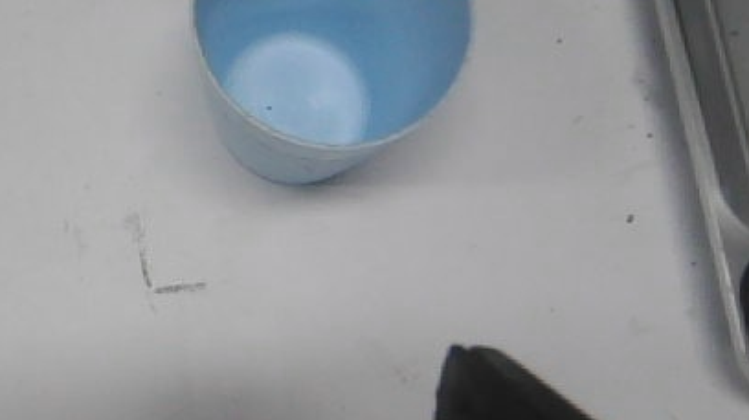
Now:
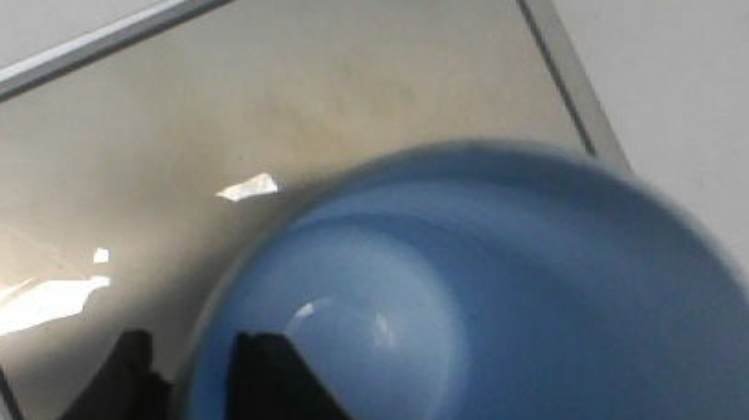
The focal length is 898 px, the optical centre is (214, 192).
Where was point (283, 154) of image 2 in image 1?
out of view
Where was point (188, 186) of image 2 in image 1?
out of view
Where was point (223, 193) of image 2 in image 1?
out of view
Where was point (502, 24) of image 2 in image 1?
out of view
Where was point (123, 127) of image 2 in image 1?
out of view
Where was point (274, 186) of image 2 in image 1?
out of view
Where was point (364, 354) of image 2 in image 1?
out of view
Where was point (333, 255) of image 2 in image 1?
out of view
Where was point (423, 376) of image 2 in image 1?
out of view
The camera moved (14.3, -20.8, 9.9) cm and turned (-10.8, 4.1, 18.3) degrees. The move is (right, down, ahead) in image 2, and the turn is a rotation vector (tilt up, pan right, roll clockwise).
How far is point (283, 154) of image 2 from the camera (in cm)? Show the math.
In image 1: out of view, so can't triangulate
Depth by eye ≈ 18.8 cm
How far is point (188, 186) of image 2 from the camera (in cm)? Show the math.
In image 1: out of view, so can't triangulate
Depth by eye ≈ 18.6 cm
